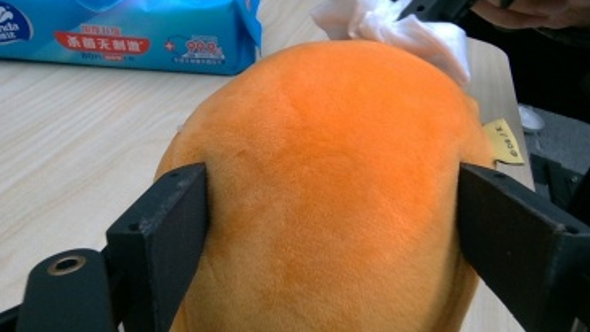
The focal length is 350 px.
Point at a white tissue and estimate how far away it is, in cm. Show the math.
Pixel: (358, 15)
Edges: (328, 2), (466, 51)
Size in pixels = √((466 - 328)² + (51 - 2)²) = 146 px
Real size ≈ 5.3 cm
Distance from the camera = focal length · real size / size in pixels = 350 · 5.3 / 146 = 12.7 cm
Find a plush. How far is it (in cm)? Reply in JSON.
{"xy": [334, 136], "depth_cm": 8.5}
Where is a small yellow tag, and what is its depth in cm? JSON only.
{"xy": [502, 139], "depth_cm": 27.3}
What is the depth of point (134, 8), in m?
0.234
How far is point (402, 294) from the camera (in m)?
0.076
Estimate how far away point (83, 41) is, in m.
0.243
